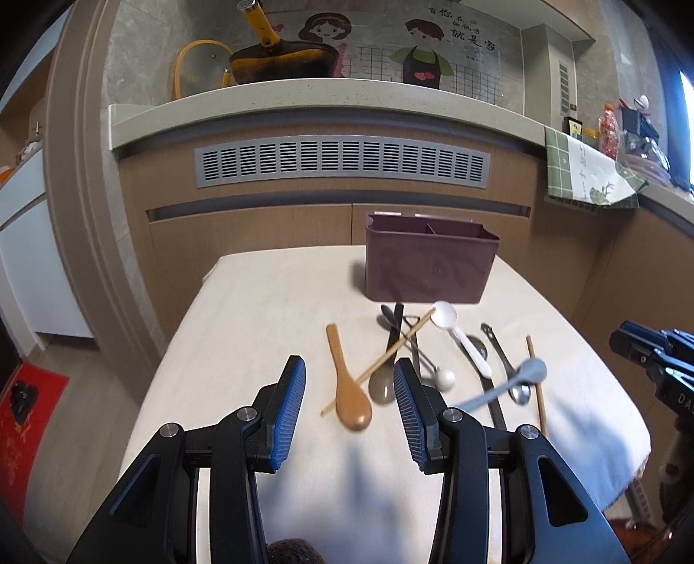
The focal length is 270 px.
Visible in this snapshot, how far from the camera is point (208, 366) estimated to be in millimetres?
258

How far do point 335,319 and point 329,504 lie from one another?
22.2cm

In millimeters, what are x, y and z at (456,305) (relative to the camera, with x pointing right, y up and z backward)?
(158, -18, -368)

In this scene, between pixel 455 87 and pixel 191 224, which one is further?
pixel 455 87

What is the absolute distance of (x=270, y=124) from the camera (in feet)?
1.280

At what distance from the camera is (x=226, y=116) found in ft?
1.186

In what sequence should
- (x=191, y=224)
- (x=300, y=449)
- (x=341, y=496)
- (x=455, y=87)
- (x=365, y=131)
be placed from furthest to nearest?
(x=455, y=87) > (x=191, y=224) > (x=365, y=131) > (x=300, y=449) > (x=341, y=496)

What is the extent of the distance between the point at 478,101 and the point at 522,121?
0.121 metres

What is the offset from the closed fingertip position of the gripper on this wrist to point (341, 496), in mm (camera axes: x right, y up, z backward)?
(-5, -115, -24)

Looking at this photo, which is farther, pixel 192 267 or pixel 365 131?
pixel 192 267

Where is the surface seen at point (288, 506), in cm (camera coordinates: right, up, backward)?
(-4.3, -15.5, -14.4)

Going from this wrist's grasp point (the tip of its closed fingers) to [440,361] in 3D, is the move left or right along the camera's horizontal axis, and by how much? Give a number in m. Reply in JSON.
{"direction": "right", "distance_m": 0.103}

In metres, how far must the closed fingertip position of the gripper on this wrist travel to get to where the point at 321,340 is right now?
0.176

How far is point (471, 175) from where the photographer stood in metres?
0.471

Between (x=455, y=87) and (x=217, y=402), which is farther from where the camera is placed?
(x=455, y=87)

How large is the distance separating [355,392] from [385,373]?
4.4 centimetres

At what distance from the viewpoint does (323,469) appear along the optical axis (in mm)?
174

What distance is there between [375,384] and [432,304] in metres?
0.168

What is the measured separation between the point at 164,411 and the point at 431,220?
1.383 ft

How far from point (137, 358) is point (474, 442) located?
670mm

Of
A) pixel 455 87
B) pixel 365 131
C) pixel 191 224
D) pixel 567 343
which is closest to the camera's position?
pixel 567 343

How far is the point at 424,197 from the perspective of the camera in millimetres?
501

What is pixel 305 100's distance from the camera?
0.354 m

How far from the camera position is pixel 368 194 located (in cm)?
48.7

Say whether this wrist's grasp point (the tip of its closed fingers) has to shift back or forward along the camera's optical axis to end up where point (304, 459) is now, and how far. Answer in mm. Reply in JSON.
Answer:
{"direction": "forward", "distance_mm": 50}

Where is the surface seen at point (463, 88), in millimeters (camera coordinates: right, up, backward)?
(483, 854, -790)

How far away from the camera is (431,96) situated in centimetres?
36.4
